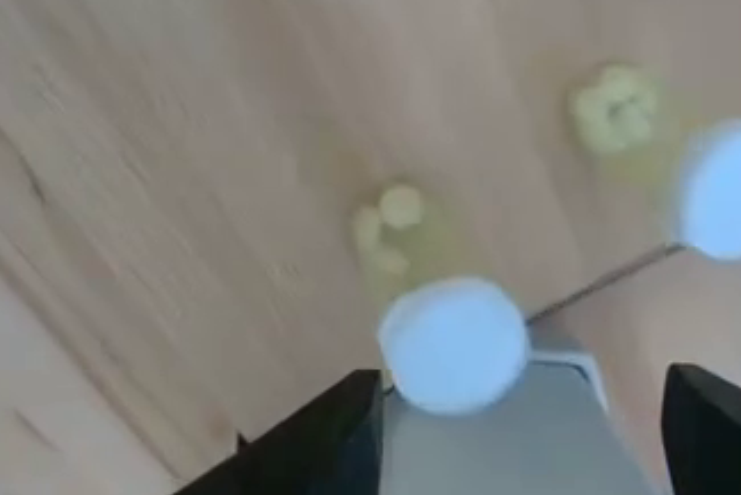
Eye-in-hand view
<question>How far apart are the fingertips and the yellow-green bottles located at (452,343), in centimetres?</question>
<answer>3.2 cm from the fingertips.</answer>
